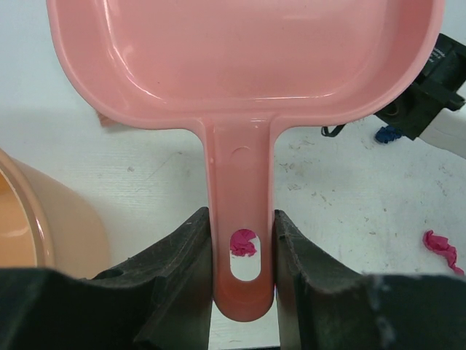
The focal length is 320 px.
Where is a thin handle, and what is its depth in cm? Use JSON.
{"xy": [237, 142], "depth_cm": 11.5}
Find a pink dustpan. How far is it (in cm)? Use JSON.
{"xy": [239, 69], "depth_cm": 13.9}
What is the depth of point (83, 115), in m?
0.438
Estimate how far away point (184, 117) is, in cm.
11.5
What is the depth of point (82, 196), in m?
0.419
